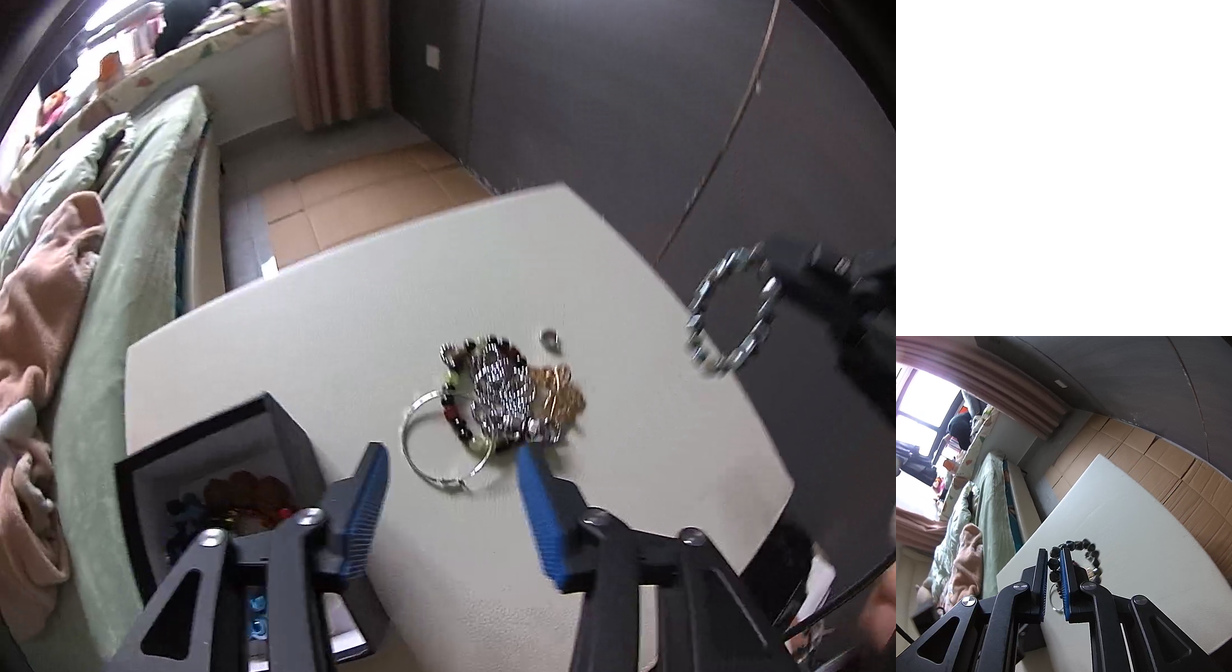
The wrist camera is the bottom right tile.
nearer the camera? the point at (1152,549) or the point at (1063,479) point at (1152,549)
Which is the more distant of the point at (1025,427) and the point at (1134,552)? point at (1025,427)
Report the point-to-point distance between the point at (954,434) and the point at (1176,540). (Unit: centimetres) 211.2
Would you say the point at (954,434) is behind the point at (1152,589), depth-wise, from the camera's view? yep
Guess how far the point at (1176,540) is from the lens. (Unit: centimetres) 16.0
